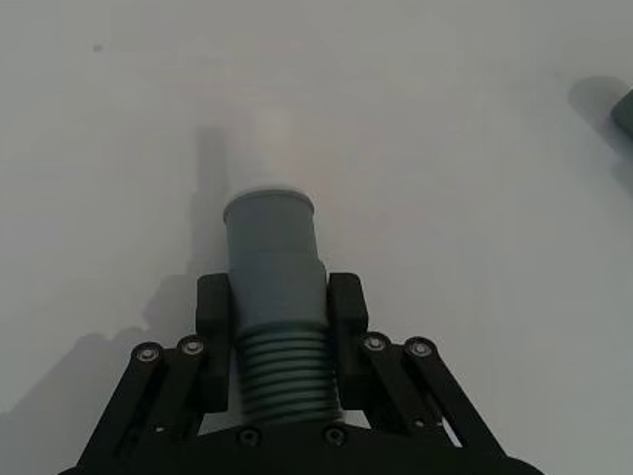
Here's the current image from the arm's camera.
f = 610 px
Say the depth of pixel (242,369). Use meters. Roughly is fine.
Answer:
~0.15 meters
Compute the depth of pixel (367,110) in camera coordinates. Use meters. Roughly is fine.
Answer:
~0.22 meters
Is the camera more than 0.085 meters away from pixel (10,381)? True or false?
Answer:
True
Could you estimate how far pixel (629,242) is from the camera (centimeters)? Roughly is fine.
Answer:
~23 centimeters
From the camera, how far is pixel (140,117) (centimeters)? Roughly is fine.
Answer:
~19 centimeters
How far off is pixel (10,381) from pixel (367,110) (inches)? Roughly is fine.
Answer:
~6 inches
